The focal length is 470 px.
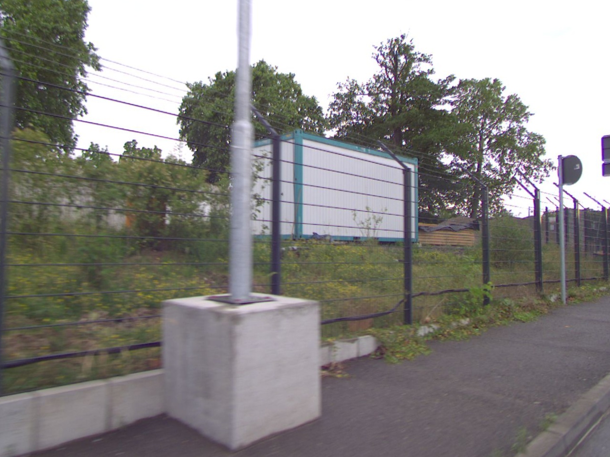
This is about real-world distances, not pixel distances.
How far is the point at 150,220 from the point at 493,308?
5.92 metres

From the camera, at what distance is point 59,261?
18.2 feet

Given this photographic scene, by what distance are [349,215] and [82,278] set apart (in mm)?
9609

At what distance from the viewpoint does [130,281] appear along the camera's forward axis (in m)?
5.35

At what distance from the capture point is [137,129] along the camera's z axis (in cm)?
354

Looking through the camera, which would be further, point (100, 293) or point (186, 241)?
point (186, 241)

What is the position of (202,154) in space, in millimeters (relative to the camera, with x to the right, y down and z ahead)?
(-12377, -8568, 55738)

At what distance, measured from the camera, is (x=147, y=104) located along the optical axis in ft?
11.9

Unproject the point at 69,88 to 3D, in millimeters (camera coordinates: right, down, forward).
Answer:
(-1719, -986, 3273)

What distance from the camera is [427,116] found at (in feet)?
197

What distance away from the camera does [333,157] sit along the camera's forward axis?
44.5 feet

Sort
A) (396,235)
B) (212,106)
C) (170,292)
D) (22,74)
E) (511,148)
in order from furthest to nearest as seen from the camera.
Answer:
1. (511,148)
2. (396,235)
3. (170,292)
4. (212,106)
5. (22,74)

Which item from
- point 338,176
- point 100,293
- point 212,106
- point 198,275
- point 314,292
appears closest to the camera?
point 212,106

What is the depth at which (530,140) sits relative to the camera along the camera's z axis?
65885 millimetres

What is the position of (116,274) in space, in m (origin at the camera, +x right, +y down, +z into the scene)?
(-2.56, 0.60, 6.20)

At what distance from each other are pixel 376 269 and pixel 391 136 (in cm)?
5282

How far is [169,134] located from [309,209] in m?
9.08

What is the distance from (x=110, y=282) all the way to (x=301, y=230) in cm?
741

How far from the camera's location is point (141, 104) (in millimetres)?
3597

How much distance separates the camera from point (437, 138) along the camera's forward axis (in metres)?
47.8

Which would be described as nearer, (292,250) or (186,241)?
(186,241)

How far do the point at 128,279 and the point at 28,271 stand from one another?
125 cm

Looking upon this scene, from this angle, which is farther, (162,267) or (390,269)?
(390,269)
